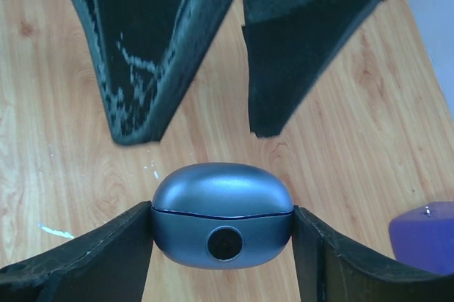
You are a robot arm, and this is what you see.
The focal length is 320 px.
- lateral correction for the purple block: right
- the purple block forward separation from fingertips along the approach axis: 92mm
